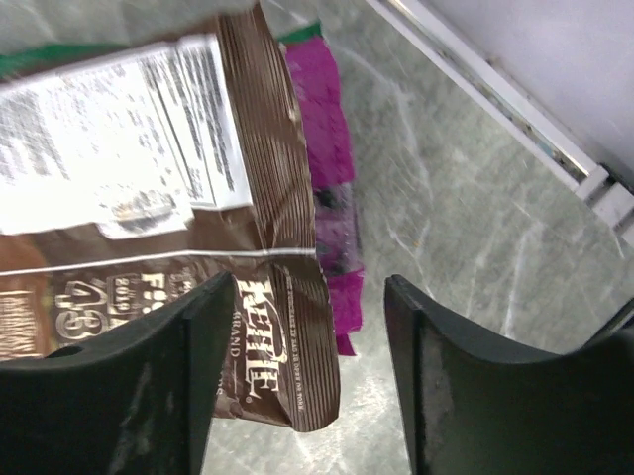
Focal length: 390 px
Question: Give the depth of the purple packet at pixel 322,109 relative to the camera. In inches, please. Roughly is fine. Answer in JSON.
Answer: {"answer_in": 7}

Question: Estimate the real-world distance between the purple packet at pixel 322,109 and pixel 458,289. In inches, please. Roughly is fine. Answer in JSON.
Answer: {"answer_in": 7}

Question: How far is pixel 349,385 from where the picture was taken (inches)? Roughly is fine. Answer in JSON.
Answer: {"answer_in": 11}

